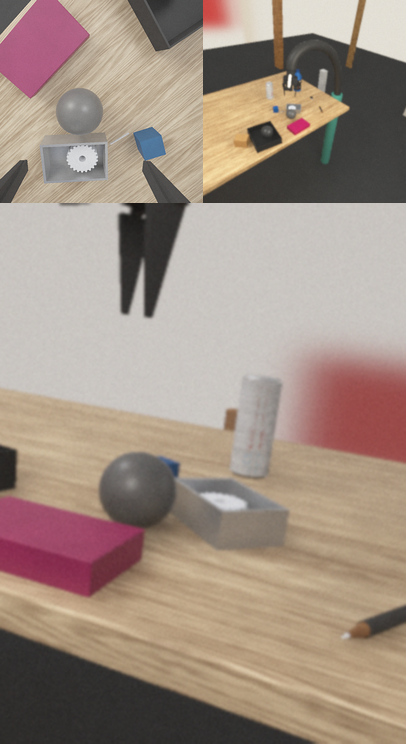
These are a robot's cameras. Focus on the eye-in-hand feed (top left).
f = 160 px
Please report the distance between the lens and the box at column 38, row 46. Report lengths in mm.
approximately 214 mm

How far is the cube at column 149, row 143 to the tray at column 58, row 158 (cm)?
approximately 16.0 cm

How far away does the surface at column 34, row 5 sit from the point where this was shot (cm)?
approximately 20.2 cm

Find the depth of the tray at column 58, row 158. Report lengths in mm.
approximately 281 mm

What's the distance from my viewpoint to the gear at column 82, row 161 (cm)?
approximately 26.7 cm

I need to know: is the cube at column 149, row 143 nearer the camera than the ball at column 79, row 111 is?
no

